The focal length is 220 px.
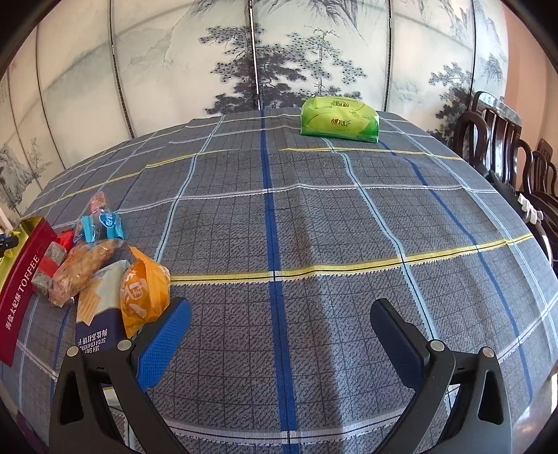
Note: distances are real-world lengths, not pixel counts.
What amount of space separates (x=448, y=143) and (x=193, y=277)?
120.3 centimetres

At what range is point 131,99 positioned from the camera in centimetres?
51.0

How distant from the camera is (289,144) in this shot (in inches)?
12.39

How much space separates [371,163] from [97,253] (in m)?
0.340

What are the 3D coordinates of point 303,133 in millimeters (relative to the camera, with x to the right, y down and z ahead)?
(40, -179, 339)

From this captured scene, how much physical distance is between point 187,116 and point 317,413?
0.808m

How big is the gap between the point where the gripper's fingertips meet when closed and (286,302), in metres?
0.012

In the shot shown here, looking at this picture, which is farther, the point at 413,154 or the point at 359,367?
the point at 413,154

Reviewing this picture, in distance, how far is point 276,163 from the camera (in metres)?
0.271

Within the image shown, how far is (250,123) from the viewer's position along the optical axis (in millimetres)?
419

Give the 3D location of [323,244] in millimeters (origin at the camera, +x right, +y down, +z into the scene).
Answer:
(35, 6, 170)

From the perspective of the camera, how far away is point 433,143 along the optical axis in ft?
1.150

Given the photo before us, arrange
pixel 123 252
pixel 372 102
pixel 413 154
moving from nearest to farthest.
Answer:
pixel 123 252, pixel 413 154, pixel 372 102

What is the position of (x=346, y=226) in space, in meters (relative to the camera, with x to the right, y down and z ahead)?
(0.059, -0.009, 0.184)

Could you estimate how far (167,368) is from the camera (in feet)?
0.344

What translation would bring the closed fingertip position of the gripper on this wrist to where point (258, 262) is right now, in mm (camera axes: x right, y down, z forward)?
(-18, -17, 34)

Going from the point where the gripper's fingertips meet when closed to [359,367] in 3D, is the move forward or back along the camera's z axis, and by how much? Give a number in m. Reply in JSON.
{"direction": "back", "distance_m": 0.026}

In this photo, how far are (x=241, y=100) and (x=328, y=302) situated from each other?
689 millimetres

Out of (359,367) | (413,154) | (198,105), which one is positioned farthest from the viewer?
(198,105)

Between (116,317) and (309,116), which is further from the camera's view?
(309,116)

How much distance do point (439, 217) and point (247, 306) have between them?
21.5cm

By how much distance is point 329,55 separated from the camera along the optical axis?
50.6 centimetres

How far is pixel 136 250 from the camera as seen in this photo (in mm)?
131

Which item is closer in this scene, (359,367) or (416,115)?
(359,367)

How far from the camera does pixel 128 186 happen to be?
0.272 meters

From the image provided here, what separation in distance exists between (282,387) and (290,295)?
6.1 cm

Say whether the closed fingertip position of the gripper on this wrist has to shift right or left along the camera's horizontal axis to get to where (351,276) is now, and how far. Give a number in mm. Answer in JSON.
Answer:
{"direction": "right", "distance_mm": 51}
